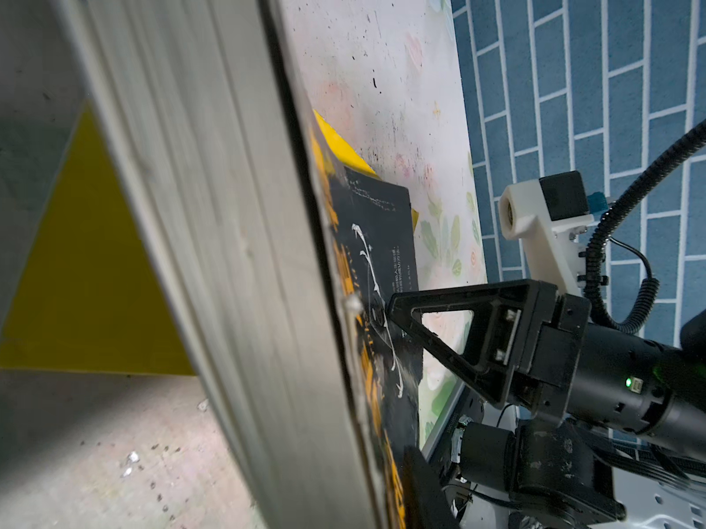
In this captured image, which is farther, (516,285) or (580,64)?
(580,64)

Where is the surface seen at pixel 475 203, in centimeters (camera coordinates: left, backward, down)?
(-20.4, -48.9, -9.3)

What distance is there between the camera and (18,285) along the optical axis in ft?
0.34

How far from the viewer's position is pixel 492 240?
57.9 centimetres

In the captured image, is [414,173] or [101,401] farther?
[414,173]

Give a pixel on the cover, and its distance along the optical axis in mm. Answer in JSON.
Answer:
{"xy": [370, 220], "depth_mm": 173}

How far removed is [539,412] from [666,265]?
0.49 meters

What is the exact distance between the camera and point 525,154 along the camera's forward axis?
0.50 metres

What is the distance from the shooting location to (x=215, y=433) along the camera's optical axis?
0.477ft

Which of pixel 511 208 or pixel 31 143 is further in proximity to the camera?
pixel 511 208

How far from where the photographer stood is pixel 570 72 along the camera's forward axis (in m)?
0.44

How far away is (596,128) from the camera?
1.428 ft

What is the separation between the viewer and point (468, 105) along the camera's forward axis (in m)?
0.53

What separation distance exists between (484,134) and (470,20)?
164mm

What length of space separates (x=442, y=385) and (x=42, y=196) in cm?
36.0

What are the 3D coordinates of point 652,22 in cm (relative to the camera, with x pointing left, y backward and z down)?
(-38.2, -37.9, -28.7)

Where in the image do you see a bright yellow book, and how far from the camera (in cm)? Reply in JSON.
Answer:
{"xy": [85, 284], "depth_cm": 11.3}

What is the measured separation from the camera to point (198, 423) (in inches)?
5.51

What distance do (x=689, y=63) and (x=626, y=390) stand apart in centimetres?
46.2
